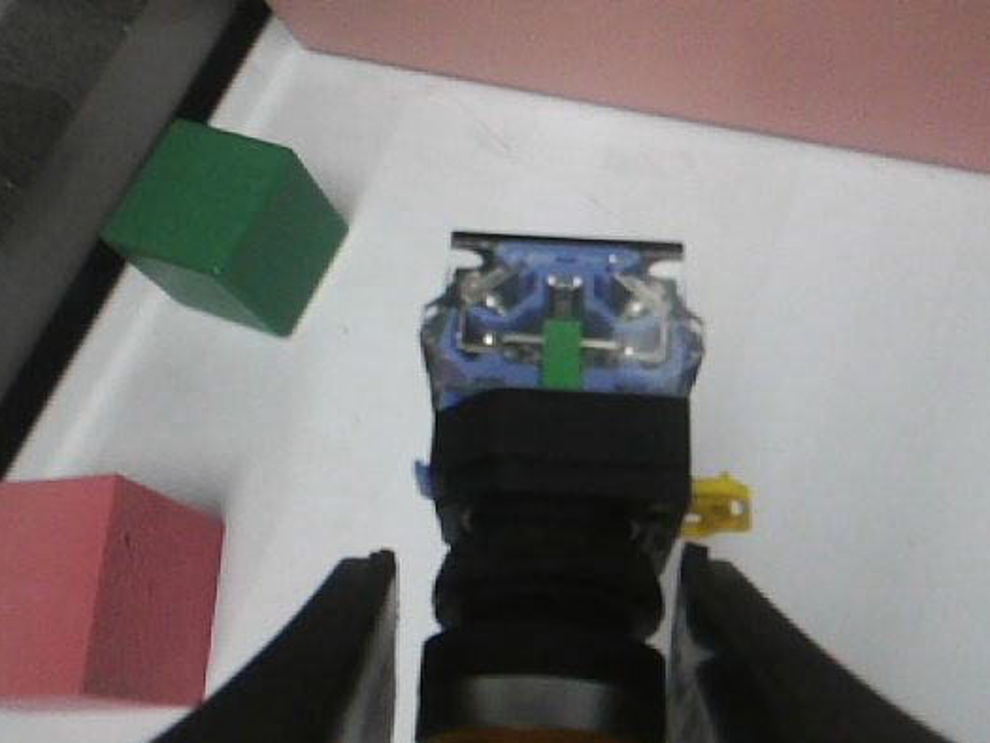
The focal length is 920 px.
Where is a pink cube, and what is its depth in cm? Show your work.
Position in the image: (70, 585)
Edge pixels: (76, 479), (76, 698)
Span in pixels = 698 - 479 = 219 px
Actual span ≈ 5.8 cm
Depth = focal length · actual span / span in pixels = 920 · 5.8 / 219 = 24.4 cm
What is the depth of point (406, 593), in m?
0.29
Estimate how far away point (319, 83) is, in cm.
37.6
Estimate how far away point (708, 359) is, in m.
0.29
